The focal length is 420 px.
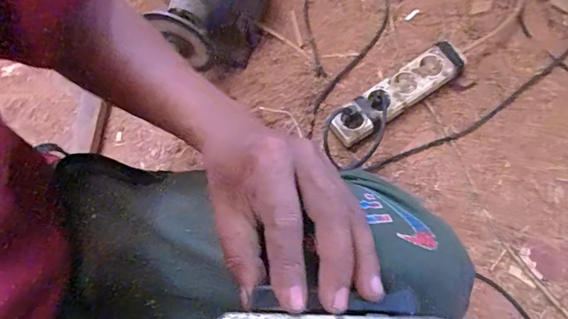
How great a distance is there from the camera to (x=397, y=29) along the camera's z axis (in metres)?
0.816

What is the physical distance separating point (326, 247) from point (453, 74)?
58.6 centimetres

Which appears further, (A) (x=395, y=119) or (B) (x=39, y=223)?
(A) (x=395, y=119)

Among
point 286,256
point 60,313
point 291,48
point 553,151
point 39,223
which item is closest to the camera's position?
point 286,256

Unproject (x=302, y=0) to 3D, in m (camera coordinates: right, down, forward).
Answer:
(0.043, -0.320, 0.882)

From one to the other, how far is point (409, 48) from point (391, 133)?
0.195 m

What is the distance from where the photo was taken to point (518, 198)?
63.0 cm

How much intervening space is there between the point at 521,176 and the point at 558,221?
0.088 metres

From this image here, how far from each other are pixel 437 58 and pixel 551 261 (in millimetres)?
370

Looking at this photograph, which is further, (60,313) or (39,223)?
(39,223)

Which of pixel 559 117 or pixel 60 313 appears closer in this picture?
pixel 60 313

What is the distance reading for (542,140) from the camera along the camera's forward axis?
682 millimetres

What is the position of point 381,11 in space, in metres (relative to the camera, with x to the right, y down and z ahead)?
(0.195, -0.286, 0.829)

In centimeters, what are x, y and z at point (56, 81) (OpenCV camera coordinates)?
(-41.5, -13.9, 82.3)

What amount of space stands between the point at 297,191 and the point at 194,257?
0.125m

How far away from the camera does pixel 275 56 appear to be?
80.6cm

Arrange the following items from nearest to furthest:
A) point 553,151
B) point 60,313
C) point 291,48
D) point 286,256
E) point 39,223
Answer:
point 286,256
point 60,313
point 39,223
point 553,151
point 291,48

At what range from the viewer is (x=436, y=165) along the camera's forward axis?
665 millimetres

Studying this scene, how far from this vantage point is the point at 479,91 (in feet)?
2.388

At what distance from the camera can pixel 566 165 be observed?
65.5 cm

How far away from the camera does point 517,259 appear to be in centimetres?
58.8

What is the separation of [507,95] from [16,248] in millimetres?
752

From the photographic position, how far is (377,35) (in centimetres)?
80.0
